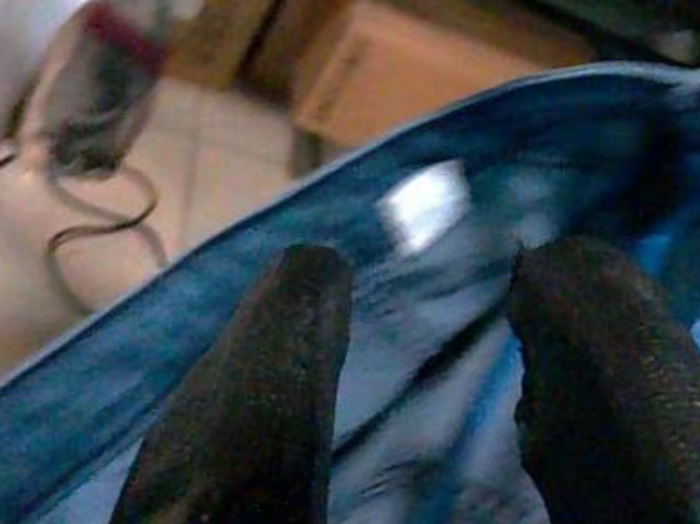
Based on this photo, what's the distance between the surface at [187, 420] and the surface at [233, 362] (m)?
about 0.007 m
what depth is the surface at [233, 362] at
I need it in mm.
about 72 mm
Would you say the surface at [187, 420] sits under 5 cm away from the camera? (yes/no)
no
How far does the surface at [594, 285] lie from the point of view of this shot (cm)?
about 7.7 cm
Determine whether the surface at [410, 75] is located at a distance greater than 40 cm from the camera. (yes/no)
yes
